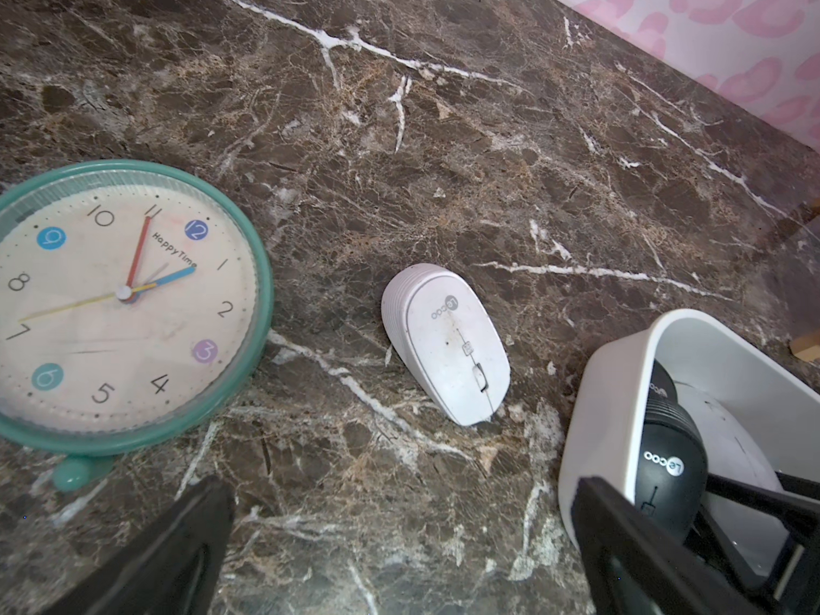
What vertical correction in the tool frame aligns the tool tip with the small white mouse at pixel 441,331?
0.027 meters down.

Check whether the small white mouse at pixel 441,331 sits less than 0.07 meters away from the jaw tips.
No.

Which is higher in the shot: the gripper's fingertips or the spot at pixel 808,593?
The gripper's fingertips.

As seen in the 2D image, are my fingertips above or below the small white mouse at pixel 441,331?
Below.

